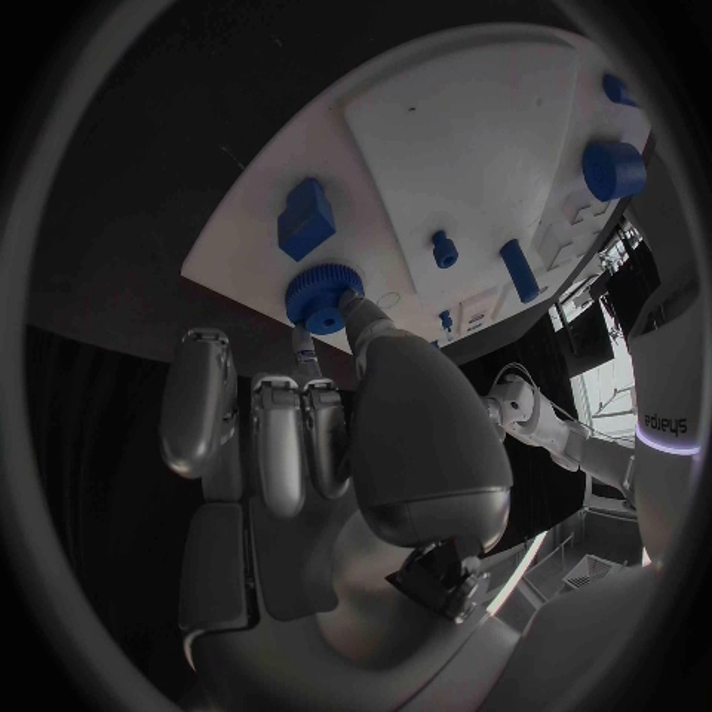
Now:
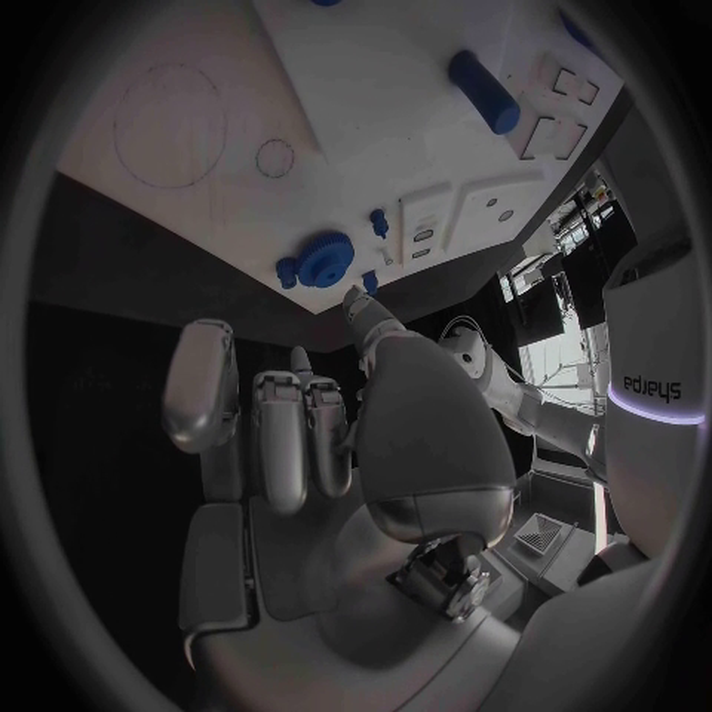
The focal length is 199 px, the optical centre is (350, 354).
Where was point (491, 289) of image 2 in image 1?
[541, 320]
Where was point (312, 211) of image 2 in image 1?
[402, 319]
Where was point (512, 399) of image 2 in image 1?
[558, 437]
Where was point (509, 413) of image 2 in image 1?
[556, 450]
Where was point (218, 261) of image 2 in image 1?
[330, 347]
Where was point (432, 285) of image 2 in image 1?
[483, 339]
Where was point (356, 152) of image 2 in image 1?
[439, 296]
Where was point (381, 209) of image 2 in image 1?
[448, 310]
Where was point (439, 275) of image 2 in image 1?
[489, 332]
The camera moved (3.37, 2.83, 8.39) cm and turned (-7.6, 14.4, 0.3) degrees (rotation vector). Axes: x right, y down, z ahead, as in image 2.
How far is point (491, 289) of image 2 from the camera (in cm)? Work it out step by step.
Match in image 1: (541, 320)
Lens distortion: too large to triangulate
Estimated depth: about 132.4 cm
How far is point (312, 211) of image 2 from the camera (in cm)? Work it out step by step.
Match in image 1: (402, 319)
Lens distortion: too large to triangulate
Estimated depth: about 14.2 cm
